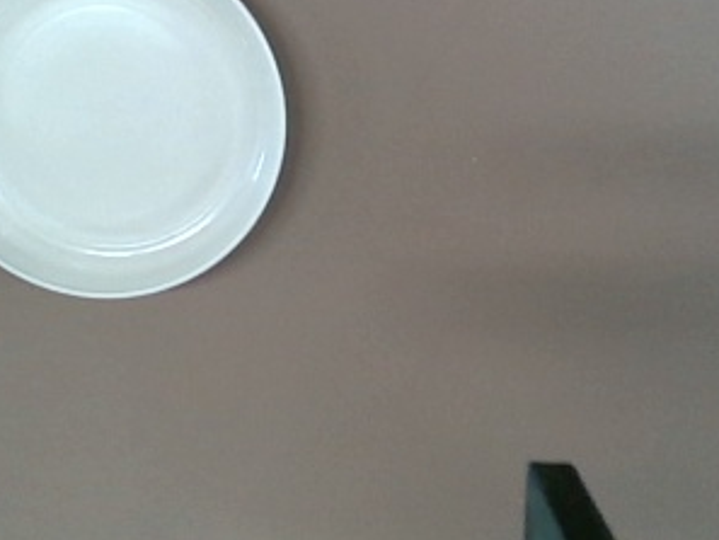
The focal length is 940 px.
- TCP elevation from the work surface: 0.361 m
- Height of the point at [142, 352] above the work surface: 0.000 m
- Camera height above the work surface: 0.508 m
